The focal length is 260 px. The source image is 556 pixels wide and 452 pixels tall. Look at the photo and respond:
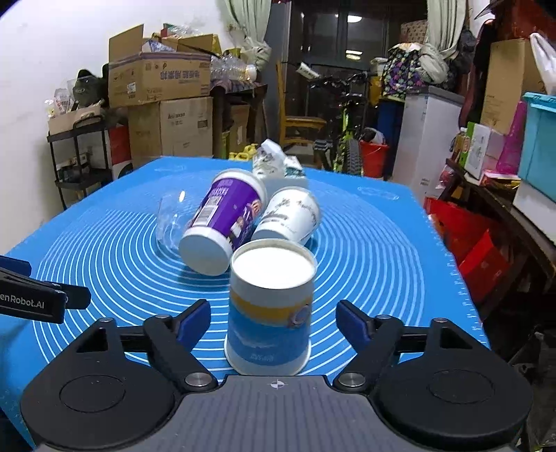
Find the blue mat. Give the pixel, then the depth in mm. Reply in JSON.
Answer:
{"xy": [382, 264], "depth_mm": 297}

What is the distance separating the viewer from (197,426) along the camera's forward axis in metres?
0.040

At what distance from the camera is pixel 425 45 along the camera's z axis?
4.113ft

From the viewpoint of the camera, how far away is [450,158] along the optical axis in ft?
3.758

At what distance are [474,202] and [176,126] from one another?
1410mm

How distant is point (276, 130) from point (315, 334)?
2.256 meters

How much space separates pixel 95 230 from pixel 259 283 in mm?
332

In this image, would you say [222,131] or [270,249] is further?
[222,131]

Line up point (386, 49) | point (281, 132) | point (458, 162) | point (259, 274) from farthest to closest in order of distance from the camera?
point (386, 49) > point (281, 132) > point (458, 162) > point (259, 274)

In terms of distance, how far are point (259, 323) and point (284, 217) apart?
0.146 m

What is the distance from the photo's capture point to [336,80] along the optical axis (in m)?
1.265

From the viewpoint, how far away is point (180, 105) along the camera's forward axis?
3.253 feet

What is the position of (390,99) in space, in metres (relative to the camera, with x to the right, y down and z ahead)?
(0.878, -1.140, 1.686)

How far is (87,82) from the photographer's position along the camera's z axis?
30.50 inches

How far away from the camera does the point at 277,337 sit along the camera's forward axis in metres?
0.147

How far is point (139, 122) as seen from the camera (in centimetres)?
95.9

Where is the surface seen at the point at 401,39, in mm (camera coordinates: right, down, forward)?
(1260, -2102, 1824)

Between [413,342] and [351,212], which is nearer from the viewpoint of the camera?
[413,342]
